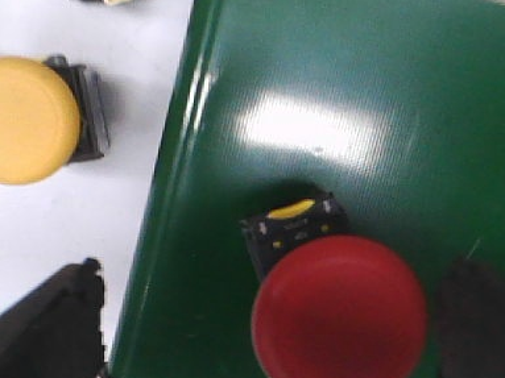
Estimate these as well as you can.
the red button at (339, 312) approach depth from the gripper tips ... 0.037 metres
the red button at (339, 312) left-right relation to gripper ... right
